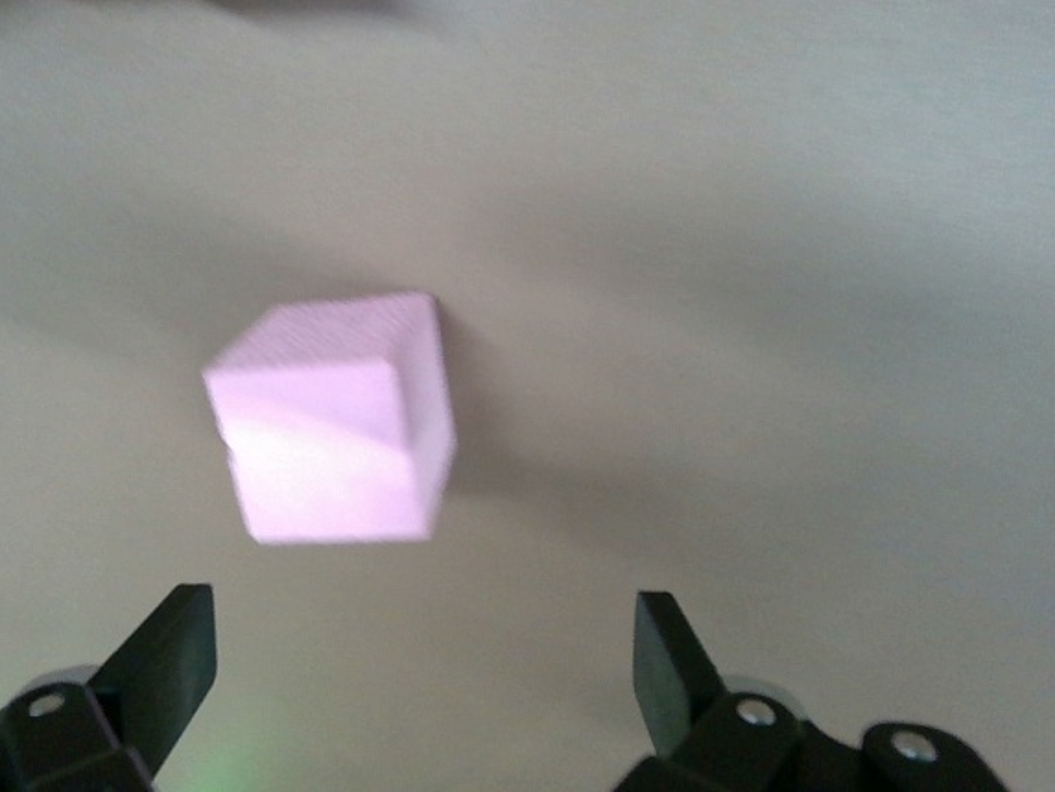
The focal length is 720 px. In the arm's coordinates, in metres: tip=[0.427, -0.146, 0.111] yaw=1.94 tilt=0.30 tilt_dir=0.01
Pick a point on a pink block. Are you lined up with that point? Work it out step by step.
Pink block: pixel (331, 394)
Going straight down, the gripper lands at: (476, 406)
Offset right in the picture ~ -0.036 m
Offset up in the picture ~ 0.031 m
Picture right, in the arm's axes = (cos(yaw), sin(yaw)) = (cos(1.94), sin(1.94)) = (-0.361, 0.933)
Picture up, in the arm's axes = (-sin(yaw), cos(yaw)) = (-0.933, -0.361)
Move = offset right * picture right + offset up * picture up = -0.036 * (-0.361, 0.933) + 0.031 * (-0.933, -0.361) = (-0.016, -0.045) m
Target = tip + move = (0.427, -0.146) + (-0.016, -0.045) = (0.411, -0.191) m
Distance to move = sqrt((-0.016)**2 + (-0.045)**2) = 0.048 m
Lined up (within 0.02 m)? 0.048 >= 0.02, so no
